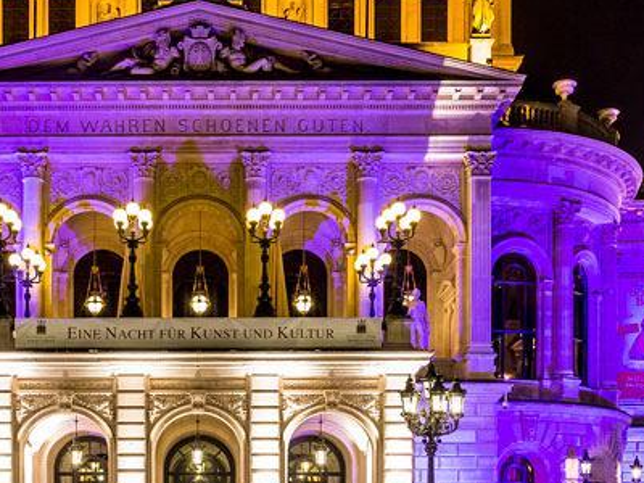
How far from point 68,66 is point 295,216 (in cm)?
875

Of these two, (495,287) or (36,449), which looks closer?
(36,449)

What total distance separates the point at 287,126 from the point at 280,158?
1026 mm

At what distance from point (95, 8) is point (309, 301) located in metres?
13.2

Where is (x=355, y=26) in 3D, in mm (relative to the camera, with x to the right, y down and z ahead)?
(1128, -7383, 61308)

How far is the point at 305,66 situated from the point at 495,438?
12.9 m

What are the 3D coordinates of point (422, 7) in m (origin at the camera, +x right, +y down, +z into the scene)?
(3.48, -8.12, 62.00)

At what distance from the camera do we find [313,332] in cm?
4962

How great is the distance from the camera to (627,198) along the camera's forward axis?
2706 inches

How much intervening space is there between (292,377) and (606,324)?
19018mm

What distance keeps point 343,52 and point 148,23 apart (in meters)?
6.07

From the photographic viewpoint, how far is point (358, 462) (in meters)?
51.8

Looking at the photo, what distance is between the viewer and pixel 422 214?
5750 centimetres

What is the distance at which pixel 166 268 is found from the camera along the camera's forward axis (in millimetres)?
55612

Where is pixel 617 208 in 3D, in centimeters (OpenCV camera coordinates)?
(1085, -122, 6636)

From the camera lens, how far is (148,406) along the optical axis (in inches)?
1935

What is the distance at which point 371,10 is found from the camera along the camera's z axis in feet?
200

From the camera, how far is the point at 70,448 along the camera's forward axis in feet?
172

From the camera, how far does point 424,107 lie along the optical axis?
5562 cm
